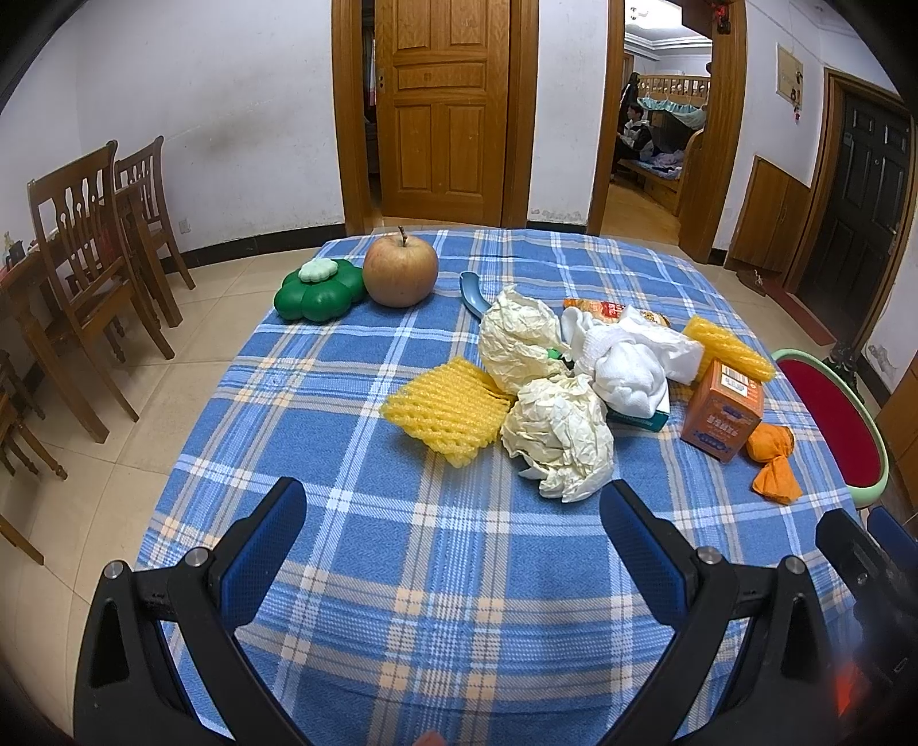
Question: 30 mm wide hole, the apple near (400,268) pass or not
Reply YES or NO.
Answer: NO

Question: Guess how far the orange carton near (724,410) is from the lens. Give it in millimeters.
Answer: 173 mm

Question: How far is the green flower-shaped box near (320,301) located from the apple near (400,268), in millimeters?
Answer: 76 mm

